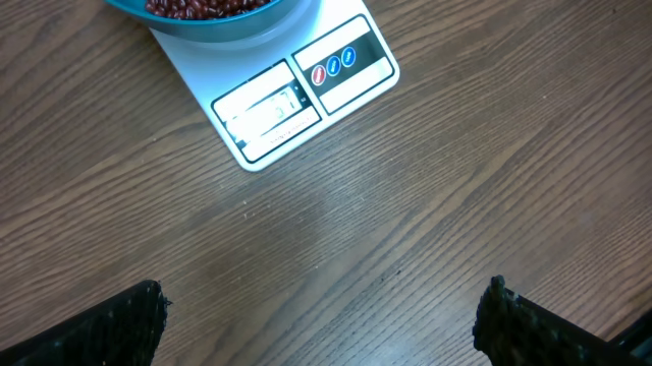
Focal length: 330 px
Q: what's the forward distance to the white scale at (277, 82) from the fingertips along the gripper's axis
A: Along where the gripper points, the separation between its tips and the white scale at (277, 82) is 195 mm.
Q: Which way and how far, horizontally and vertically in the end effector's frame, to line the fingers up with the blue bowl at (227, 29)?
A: Aligning the claw with the blue bowl at (227, 29) in gripper coordinates takes 61 mm left and 68 mm up.
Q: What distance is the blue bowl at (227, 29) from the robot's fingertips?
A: Measured from the fingertips, the blue bowl at (227, 29) is 179 mm away.
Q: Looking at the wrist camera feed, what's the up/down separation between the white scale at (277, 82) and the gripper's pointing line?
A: To line the gripper up with the white scale at (277, 82) in its own frame, it must move 30 mm up.
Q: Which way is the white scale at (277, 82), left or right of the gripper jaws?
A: With the gripper as reference, the white scale at (277, 82) sits to the left.
